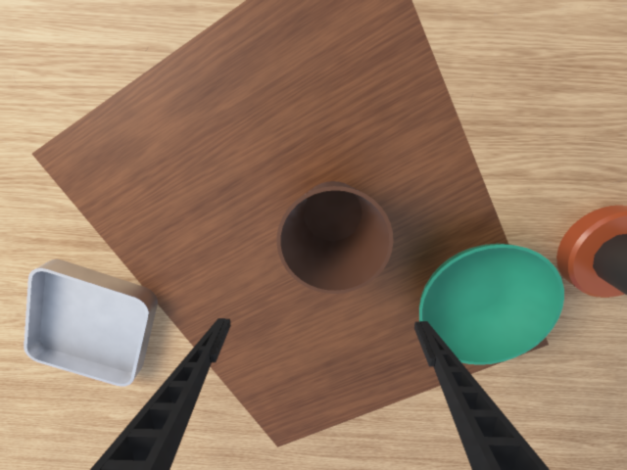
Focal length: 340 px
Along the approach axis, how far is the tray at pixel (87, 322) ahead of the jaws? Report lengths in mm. About 183 mm, forward only.
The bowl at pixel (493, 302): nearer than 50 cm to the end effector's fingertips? yes
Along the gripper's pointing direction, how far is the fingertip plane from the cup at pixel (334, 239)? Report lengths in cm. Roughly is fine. Around 18 cm to go.
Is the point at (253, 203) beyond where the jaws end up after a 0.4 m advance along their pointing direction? no
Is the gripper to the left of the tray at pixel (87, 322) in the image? no
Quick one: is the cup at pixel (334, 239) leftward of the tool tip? no
